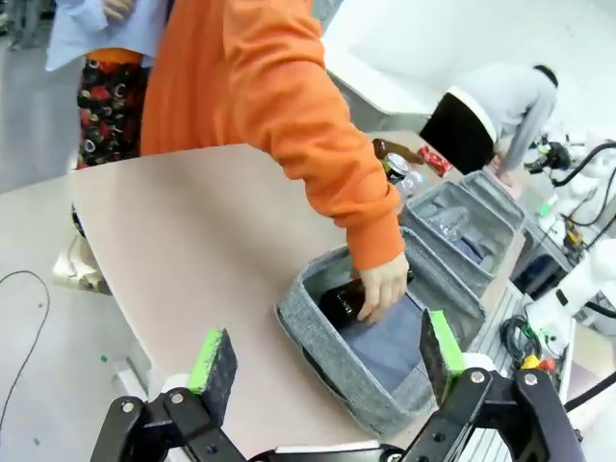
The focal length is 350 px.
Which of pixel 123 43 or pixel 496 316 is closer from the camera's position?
pixel 123 43

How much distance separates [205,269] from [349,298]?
20.1 cm

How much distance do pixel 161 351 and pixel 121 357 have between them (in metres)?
0.871

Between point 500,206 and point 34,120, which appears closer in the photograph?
point 500,206

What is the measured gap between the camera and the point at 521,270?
188.9 cm

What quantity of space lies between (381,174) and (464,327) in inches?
12.54

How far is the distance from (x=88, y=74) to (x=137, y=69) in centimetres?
12.9

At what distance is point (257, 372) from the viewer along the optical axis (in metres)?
0.379

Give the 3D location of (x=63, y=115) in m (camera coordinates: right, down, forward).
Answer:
(-1.461, -0.718, 1.622)

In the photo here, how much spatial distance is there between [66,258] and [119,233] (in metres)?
0.965

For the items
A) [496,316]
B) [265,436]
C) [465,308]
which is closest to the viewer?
[265,436]

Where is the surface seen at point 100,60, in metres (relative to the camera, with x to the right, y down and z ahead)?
(-0.488, -0.414, 0.641)

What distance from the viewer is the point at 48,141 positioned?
1.459 meters

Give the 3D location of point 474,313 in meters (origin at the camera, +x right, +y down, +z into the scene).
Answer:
(0.276, 0.128, 0.528)

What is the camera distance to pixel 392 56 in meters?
2.378

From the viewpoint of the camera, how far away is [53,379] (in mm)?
838

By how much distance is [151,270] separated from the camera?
40.8 cm

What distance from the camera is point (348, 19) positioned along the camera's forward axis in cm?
196.0

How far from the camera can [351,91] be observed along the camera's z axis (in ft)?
4.669

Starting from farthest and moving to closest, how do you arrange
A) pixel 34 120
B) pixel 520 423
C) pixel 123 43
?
pixel 34 120 > pixel 123 43 > pixel 520 423

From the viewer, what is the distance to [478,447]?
0.563 m

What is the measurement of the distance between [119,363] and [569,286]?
4.763 feet

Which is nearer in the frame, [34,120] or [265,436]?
[265,436]
